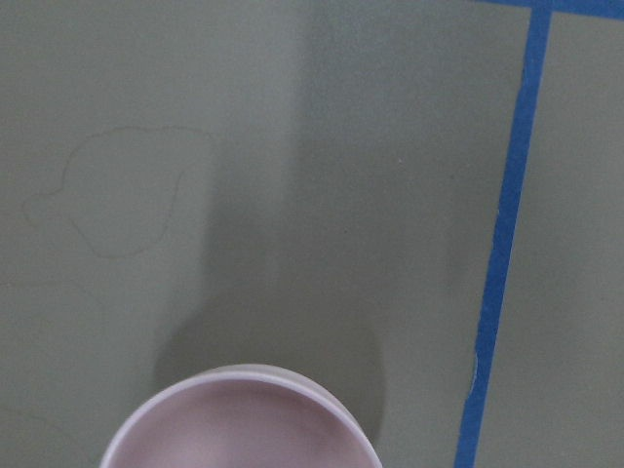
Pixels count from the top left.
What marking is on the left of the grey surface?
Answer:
There is a faint, irregular looping outline on it.
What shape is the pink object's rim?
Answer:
Round, like a circle
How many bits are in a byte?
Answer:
Eight bits
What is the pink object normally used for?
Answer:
It is normally used for holding food or drink.
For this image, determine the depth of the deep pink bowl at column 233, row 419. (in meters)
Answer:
0.219 meters.
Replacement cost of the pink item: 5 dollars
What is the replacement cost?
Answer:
The replacement cost is 5 dollars.
